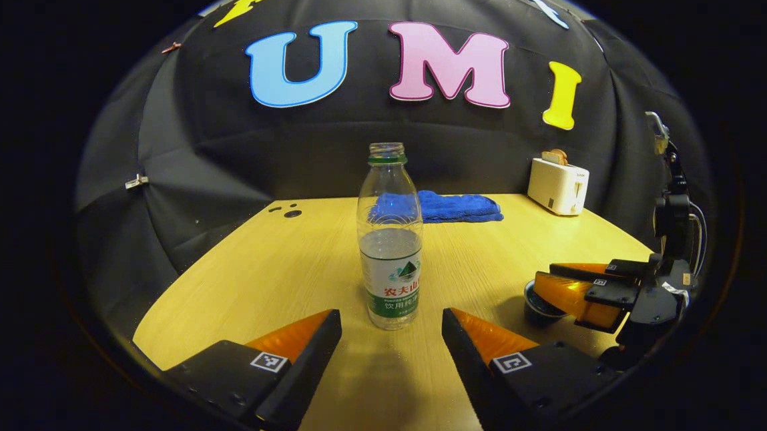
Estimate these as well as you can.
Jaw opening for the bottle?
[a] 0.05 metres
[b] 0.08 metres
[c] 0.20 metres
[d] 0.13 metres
a
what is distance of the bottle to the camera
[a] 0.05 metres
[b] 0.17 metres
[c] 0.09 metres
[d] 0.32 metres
b
